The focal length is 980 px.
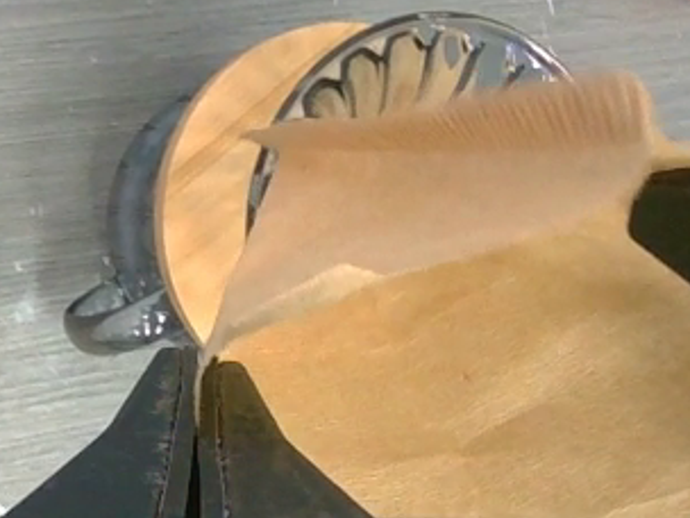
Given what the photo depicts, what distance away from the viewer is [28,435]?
1.222 feet

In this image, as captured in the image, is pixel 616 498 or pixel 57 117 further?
pixel 57 117

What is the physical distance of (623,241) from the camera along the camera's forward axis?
0.584ft

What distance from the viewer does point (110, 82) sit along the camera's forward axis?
14.83 inches

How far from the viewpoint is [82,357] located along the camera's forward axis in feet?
1.25

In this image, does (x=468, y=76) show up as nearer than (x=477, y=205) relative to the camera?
No

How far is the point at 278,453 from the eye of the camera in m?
0.10

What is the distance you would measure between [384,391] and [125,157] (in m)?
0.22

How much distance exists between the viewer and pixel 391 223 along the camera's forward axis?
159 millimetres

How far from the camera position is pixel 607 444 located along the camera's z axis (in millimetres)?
174

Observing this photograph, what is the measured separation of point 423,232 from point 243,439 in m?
0.06

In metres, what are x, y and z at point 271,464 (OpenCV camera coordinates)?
(-0.007, 0.020, 0.097)

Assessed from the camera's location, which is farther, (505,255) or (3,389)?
(3,389)

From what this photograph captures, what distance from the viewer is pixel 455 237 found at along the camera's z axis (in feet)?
0.50

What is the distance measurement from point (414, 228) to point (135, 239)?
21.1cm

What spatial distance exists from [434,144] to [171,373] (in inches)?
2.67

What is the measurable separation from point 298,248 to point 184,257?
0.426 feet

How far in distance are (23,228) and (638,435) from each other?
261mm

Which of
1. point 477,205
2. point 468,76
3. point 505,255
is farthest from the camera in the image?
point 468,76

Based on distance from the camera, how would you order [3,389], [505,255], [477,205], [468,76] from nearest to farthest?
[477,205]
[505,255]
[468,76]
[3,389]

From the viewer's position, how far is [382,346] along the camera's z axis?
0.17 m

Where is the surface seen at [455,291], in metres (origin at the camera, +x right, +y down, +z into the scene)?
(0.018, 0.006, 0.175)

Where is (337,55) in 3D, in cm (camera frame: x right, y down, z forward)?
(-0.3, -4.9, 24.0)
